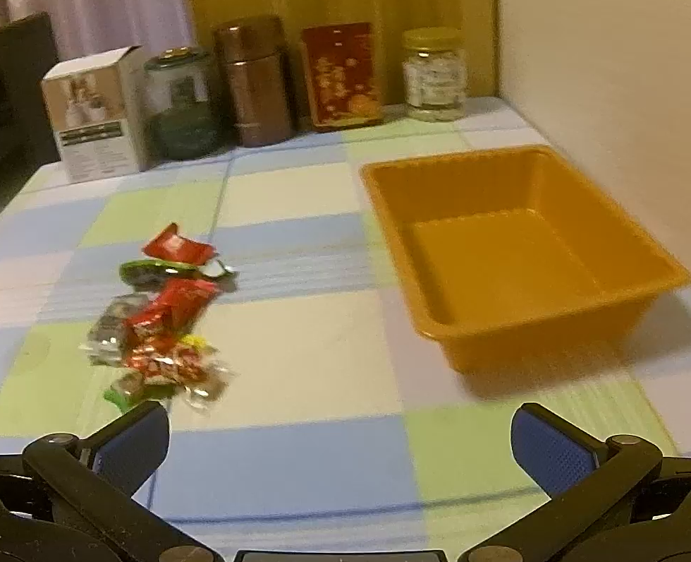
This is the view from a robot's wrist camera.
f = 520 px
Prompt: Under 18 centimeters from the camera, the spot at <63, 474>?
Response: yes

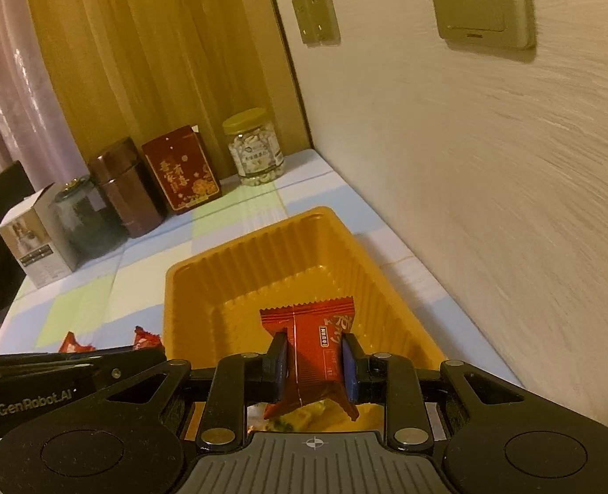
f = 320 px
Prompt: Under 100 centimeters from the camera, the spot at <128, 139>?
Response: yes

